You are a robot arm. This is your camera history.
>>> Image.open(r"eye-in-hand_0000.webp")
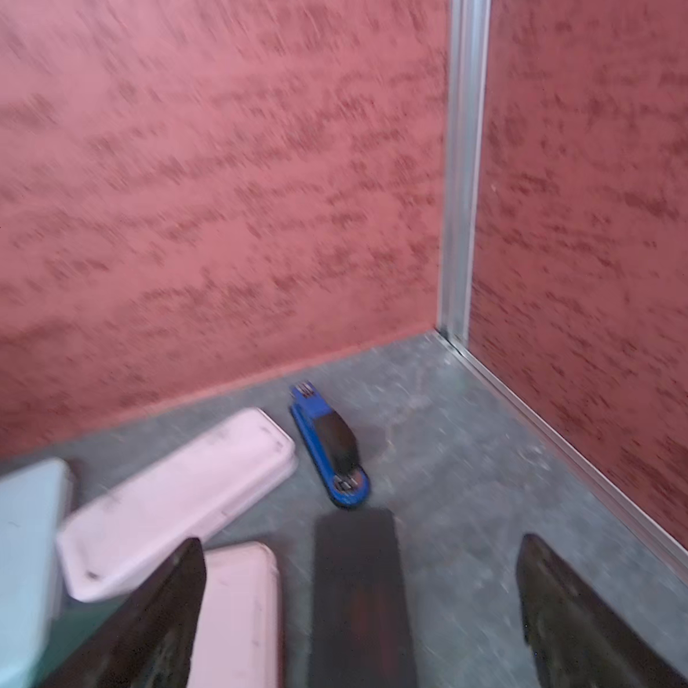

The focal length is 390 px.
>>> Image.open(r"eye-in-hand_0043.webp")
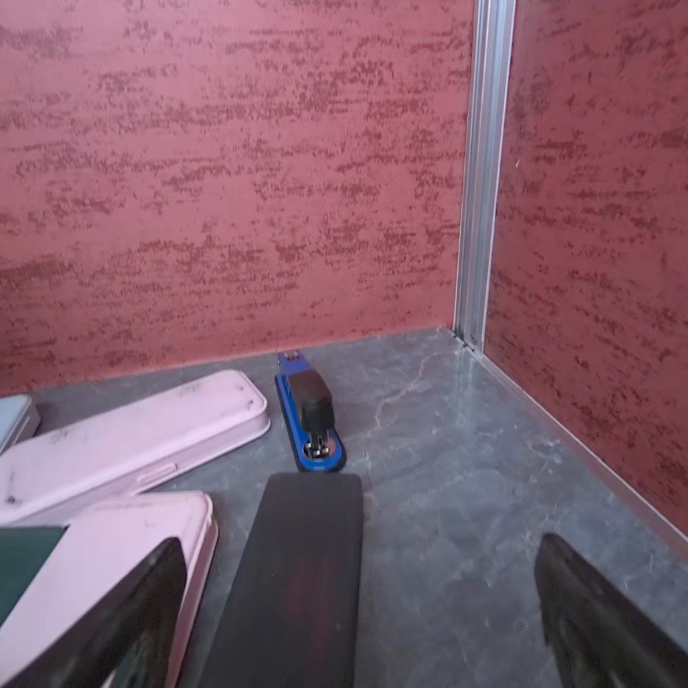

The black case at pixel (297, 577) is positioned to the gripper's left.
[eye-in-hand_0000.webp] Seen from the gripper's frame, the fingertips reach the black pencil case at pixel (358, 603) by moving 0.1 inches right, 7.4 inches down and 4.2 inches forward.
